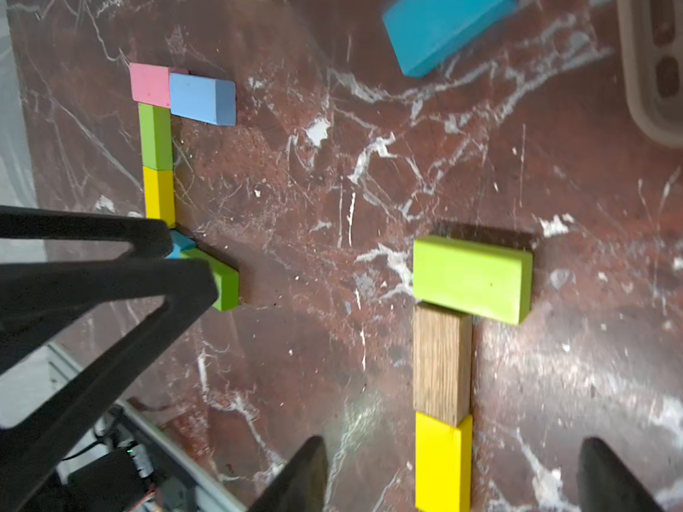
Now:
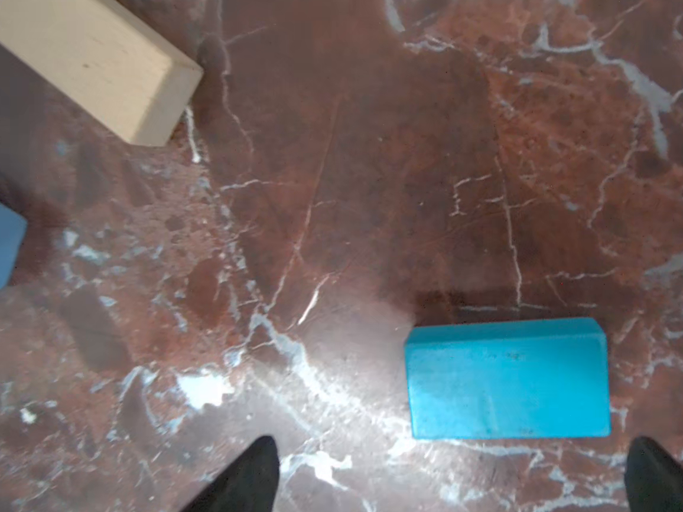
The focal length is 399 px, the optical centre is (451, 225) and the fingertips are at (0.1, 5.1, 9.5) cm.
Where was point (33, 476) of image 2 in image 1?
[266, 227]
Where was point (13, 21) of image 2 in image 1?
out of view
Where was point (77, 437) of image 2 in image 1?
[277, 194]
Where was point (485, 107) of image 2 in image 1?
out of view
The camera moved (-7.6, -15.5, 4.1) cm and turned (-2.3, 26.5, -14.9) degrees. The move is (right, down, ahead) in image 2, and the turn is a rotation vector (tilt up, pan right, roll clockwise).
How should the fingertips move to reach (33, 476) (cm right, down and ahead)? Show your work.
In image 1: (266, 227)
Lens distortion: small
With the camera's turn undone = (266, 227) rotated by (2.3, -26.5, 14.9) degrees = (-35, 107)
Disparity in y = 107 − 476 = -369 px
Pixels from centre = 107 − 225 = -118 px
Depth = (focal length × move down − pixels from centre × move ahead) ÷ disparity = (399 × (-15.5) − (-118) × 4.1) ÷ (-369) = (-6184.5 − (-483.8)) ÷ (-369) = -5700.7 ÷ (-369) = 15.4 cm
Right of the camera ≈ -16.2 cm
Down from the camera ≈ 9.1 cm
From the fingertips = (right, down, depth) − fingertips = (-16.2, 9.1, 15.4) − (0.1, 5.1, 9.5) = (-16.3, 4.0, 5.9) cm
Between the fingers? no
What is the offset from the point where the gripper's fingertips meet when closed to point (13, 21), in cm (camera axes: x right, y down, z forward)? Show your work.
In image 1: out of view, so can't triangulate
Depth by eye ≈ 12.4 cm
Right of the camera ≈ -13.6 cm
Down from the camera ≈ -5.9 cm
From the fingertips = (right, down, depth) − fingertips = (-13.6, -5.9, 12.4) − (0.1, 5.1, 9.5) = (-13.7, -11.0, 2.9) cm
Between the fingers? no
